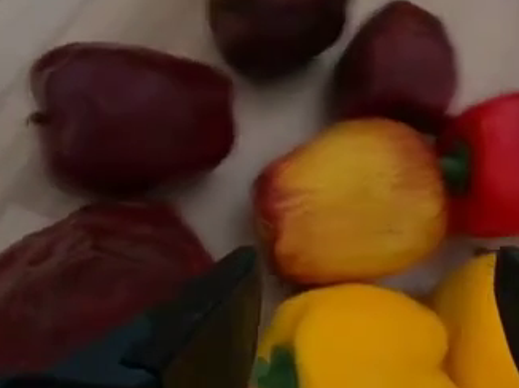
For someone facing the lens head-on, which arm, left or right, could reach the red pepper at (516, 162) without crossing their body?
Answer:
left
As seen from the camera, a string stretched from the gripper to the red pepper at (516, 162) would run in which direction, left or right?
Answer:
right
